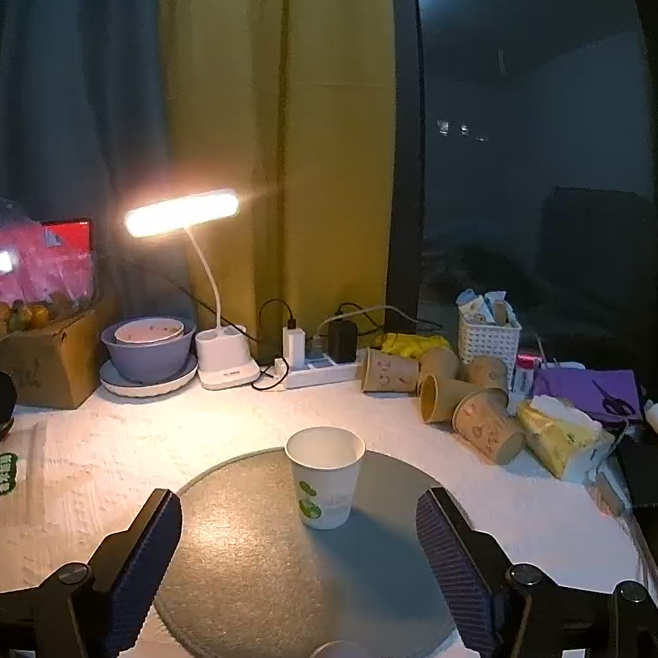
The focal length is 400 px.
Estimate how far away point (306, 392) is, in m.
0.662
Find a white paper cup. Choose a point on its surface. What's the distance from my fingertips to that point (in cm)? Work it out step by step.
Where the fingertips would meet: pixel (303, 497), depth ≈ 12.9 cm
White paper cup: pixel (323, 455), depth ≈ 39.0 cm
Ahead = object depth − fingertip depth = 39.0 − 12.9 = 26.1 cm
Right of the fingertips ≈ 2.2 cm
Down from the fingertips ≈ 3.0 cm
Straight-line distance = √(ahead² + right² + down²) = √(26.1² + 2.2² + 3.0²) = 26.4 cm
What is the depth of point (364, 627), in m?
0.274
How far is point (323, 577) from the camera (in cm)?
32.5
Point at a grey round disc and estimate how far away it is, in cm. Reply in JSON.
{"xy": [255, 590], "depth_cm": 31.1}
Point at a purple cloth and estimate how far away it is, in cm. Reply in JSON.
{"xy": [609, 396], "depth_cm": 51.8}
